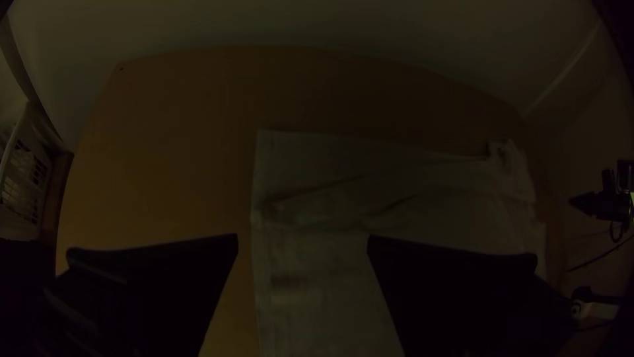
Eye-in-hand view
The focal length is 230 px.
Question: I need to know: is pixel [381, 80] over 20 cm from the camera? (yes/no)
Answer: Yes.

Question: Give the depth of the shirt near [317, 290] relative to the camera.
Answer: 21.2 cm.

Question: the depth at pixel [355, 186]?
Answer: Looks like 26.9 cm.

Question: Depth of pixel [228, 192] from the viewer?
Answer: 24.3 cm from the camera.

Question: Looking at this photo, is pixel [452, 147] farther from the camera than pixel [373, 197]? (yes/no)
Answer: Yes.

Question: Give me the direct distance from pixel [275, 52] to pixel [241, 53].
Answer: Roughly 6.4 cm in a straight line.

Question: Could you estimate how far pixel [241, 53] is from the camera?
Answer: I'd estimate 36.1 cm.

